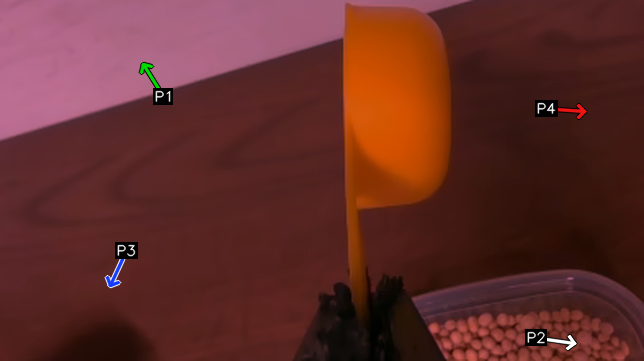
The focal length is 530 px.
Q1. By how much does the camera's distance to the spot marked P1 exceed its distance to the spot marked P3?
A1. About 69 mm.

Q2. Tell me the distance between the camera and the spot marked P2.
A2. About 276 mm from the camera.

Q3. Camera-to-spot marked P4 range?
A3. 395 mm or so.

